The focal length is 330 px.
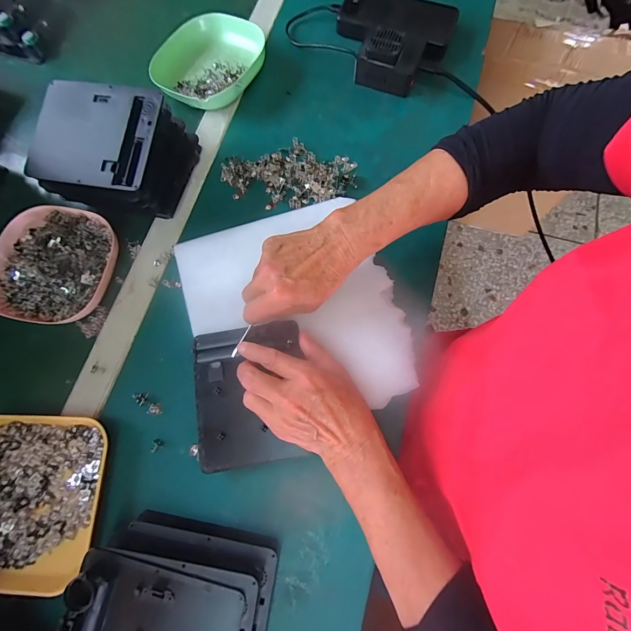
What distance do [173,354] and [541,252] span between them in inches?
50.22

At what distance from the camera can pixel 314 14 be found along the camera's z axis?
0.467 metres

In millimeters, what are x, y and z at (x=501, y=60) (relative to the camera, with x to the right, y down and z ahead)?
(390, -536, 685)

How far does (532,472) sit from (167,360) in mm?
334

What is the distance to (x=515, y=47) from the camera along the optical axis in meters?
0.660

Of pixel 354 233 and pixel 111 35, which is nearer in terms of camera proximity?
pixel 354 233

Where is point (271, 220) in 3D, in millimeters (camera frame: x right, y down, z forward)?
(-51, -111, 379)

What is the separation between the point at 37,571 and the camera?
11.47 inches

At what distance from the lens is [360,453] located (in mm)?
274

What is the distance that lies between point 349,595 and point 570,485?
0.215 meters

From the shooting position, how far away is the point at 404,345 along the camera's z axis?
13.25 inches

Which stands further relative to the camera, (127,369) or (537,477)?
(127,369)

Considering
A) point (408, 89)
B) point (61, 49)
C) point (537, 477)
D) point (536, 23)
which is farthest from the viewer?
point (536, 23)

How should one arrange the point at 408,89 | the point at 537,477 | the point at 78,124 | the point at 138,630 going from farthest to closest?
the point at 408,89 > the point at 78,124 > the point at 138,630 > the point at 537,477

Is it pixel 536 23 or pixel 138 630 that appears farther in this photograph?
pixel 536 23

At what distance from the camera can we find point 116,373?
1.128 ft

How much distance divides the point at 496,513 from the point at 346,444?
0.372ft

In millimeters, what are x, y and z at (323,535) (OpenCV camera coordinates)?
(8, 206, 305)

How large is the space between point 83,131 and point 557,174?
1.500ft

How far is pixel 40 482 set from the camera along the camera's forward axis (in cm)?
31.2

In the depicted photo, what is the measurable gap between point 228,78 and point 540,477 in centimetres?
53.1

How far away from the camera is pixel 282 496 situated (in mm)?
308

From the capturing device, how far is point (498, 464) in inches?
8.96
